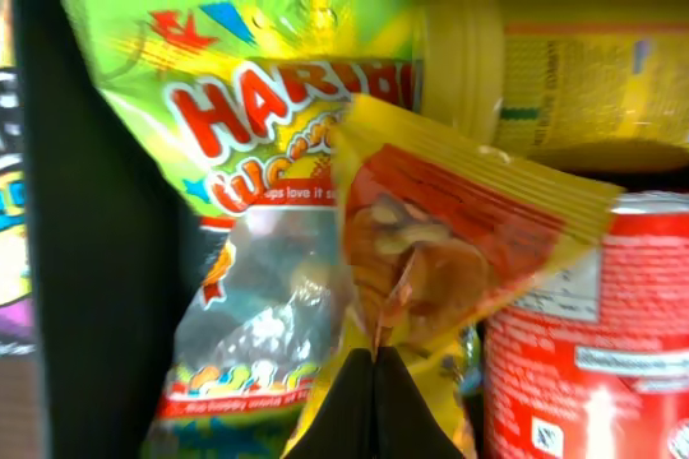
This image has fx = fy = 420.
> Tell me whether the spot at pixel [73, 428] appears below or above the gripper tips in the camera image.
Below
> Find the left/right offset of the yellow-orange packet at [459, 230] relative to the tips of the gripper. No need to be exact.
Right: 0.02 metres
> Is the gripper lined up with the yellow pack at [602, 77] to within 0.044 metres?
No
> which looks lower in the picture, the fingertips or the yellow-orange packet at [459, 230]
The fingertips
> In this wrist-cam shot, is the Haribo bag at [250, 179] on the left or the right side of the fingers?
Left
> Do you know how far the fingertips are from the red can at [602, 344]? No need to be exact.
0.07 metres
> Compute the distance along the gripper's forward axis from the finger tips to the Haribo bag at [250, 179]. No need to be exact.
0.06 metres
